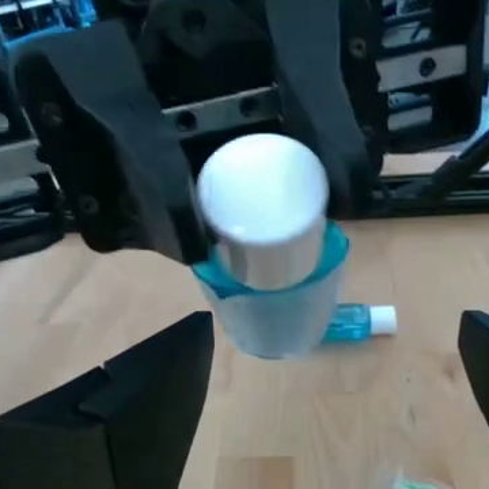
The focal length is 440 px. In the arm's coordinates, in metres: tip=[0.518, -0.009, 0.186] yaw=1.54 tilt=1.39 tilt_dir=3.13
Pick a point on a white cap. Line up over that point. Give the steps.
White cap: at (262, 258)
Spot straight below the gripper: (334, 325)
Offset right in the picture ≈ -0.013 m
Offset up in the picture ≈ -0.020 m, after correcting for the viewing angle (in raw pixels, the point is above the landing spot)
Picture right, in the arm's axes = (cos(yaw), sin(yaw)) = (cos(1.54), sin(1.54)) = (0.031, 1.000)
Picture up, in the arm's axes = (-sin(yaw), cos(yaw)) = (-1.000, 0.031)
Move = offset right × picture right + offset up × picture up = -0.013 × (0.031, 1.000) + (-0.020) × (-1.000, 0.031) = (0.020, -0.014) m
New position = tip + move = (0.518, -0.009) + (0.020, -0.014) = (0.538, -0.023) m
Distance to move = √(0.020² + (-0.014)²) = 0.024 m
Already lined up (within 0.02 m)? 0.024 ≥ 0.02, so no
